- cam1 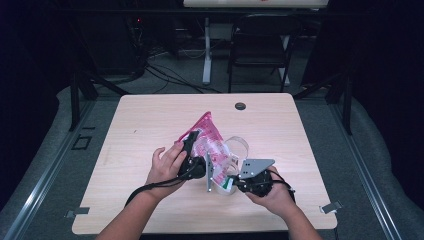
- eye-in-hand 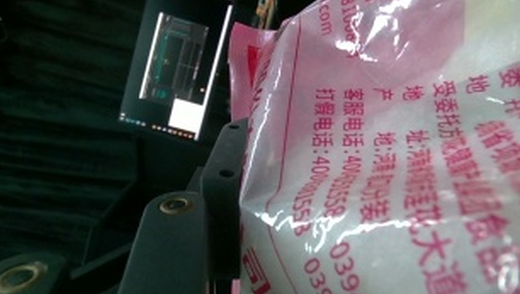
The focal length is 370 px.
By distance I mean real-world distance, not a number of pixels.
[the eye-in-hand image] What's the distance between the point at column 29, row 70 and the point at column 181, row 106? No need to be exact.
3ft
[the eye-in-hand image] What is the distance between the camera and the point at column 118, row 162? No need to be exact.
6ft
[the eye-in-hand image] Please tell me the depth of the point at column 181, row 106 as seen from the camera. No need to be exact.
5ft
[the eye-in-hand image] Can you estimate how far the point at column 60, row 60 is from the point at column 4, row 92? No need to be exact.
1ft
